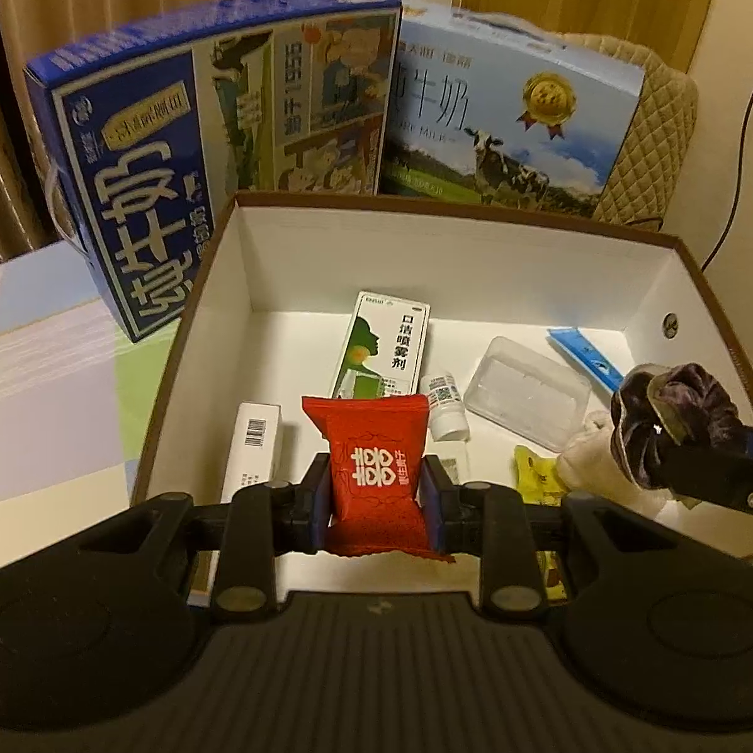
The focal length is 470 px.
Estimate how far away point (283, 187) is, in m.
0.361
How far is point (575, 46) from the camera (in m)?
0.354
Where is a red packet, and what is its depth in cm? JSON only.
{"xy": [375, 438], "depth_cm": 14.7}
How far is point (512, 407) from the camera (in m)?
0.341
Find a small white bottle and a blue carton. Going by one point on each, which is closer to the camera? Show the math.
Small white bottle: at (448, 424), depth ≈ 30.3 cm
Blue carton: at (169, 114), depth ≈ 24.4 cm
Comparison: 24.4 < 30.3
Answer: blue carton
